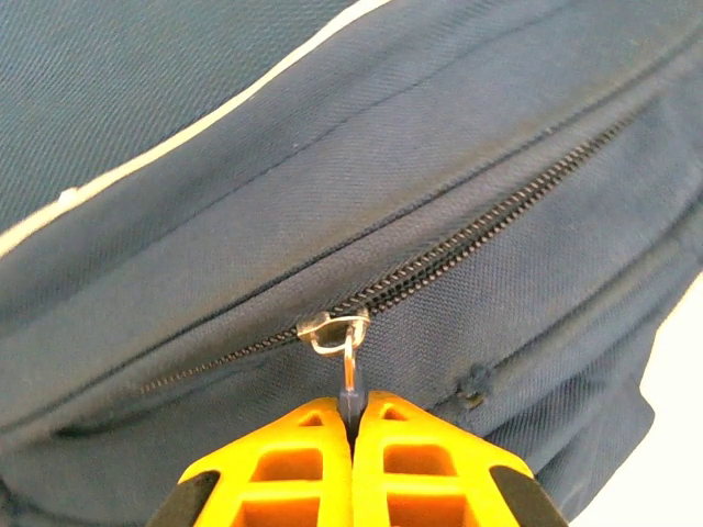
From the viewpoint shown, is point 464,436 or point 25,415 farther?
point 25,415

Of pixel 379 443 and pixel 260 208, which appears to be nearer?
pixel 379 443

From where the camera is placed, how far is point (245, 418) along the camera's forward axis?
0.354ft

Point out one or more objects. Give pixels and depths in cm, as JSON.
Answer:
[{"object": "metal slider", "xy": [330, 327], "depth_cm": 8.8}]

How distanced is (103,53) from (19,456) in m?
0.108

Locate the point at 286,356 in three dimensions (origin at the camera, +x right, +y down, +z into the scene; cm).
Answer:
(-1.5, 2.3, 10.3)

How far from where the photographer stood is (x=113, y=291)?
0.331 feet

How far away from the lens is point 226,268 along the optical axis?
0.310ft

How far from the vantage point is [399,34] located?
91 mm

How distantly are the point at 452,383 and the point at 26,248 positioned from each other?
0.348 feet

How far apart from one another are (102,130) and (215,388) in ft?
0.229

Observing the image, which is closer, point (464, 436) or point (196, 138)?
point (464, 436)

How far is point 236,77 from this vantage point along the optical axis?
0.100 meters

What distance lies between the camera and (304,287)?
0.090m

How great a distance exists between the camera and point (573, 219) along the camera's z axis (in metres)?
0.108

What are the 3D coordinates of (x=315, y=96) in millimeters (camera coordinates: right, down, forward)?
(-7, -36, 93)

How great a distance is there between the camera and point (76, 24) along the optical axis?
11.5 cm

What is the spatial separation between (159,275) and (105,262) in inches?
0.58
